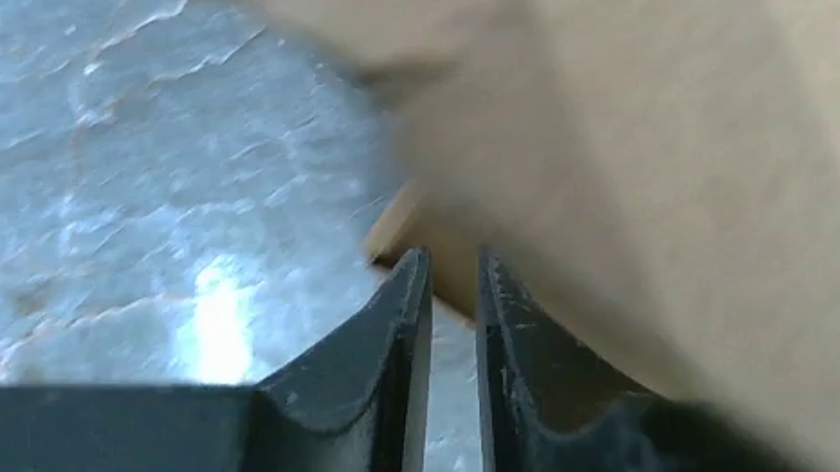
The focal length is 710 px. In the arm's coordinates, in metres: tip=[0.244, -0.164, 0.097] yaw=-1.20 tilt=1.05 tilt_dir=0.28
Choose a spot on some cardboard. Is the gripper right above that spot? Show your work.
Cardboard: at (680, 2)
Where the gripper would land: (418, 274)
Offset right in the picture ≈ 0.092 m
Offset up in the picture ≈ 0.095 m
Picture right, in the arm's axes = (cos(yaw), sin(yaw)) = (cos(-1.20), sin(-1.20)) = (0.362, -0.932)
Picture up, in the arm's axes = (-sin(yaw), cos(yaw)) = (0.932, 0.362)
Move = offset right × picture right + offset up × picture up = 0.092 × (0.362, -0.932) + 0.095 × (0.932, 0.362) = (0.122, -0.051) m
New position = tip + move = (0.244, -0.164) + (0.122, -0.051) = (0.366, -0.215) m
Length of the move = √(0.122² + (-0.051)²) = 0.132 m
Lined up (within 0.02 m)? 0.132 ≥ 0.02, so no
